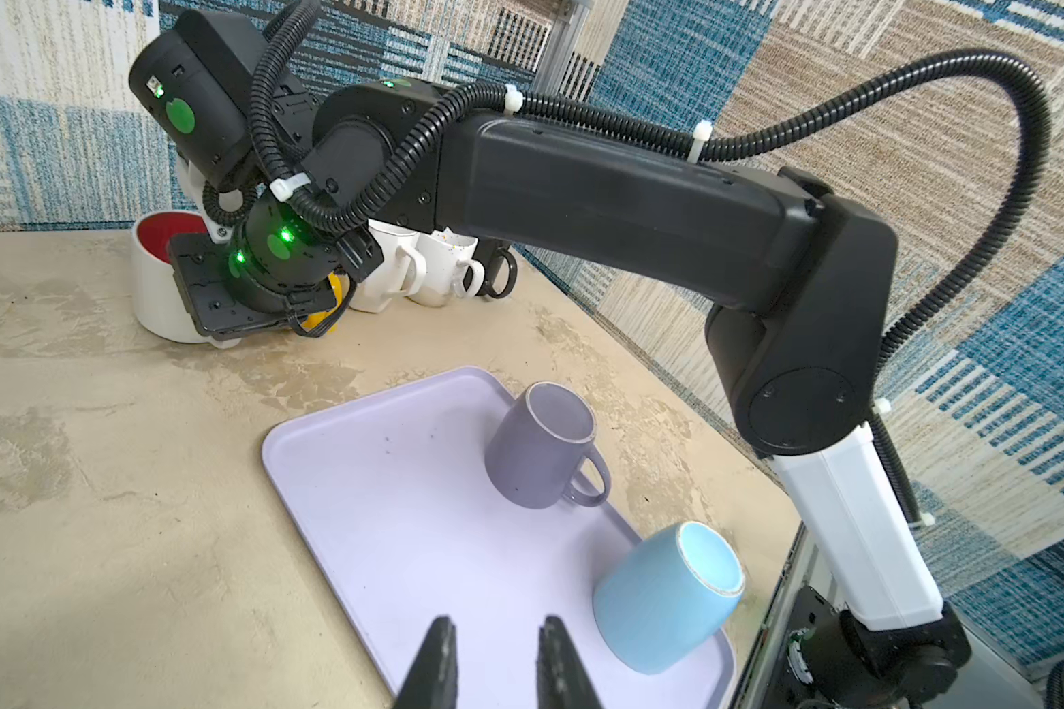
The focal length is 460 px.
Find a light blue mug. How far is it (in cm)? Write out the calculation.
Location: (662, 603)
Endpoints: (609, 646), (728, 544)
Span in pixels = √((728 - 609)² + (646 - 544)²) = 157 px
Real span ≈ 12.3 cm
Depth = focal length × real span / span in pixels = 460 × 12.3 / 157 = 36.0 cm
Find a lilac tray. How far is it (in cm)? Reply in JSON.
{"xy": [421, 543], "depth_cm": 37.5}
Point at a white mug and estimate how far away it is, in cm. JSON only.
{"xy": [394, 280], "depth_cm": 52.8}
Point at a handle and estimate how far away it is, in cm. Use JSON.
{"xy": [576, 495], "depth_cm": 46.1}
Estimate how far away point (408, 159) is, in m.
0.22
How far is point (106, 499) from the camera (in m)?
0.31
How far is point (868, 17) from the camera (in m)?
0.53
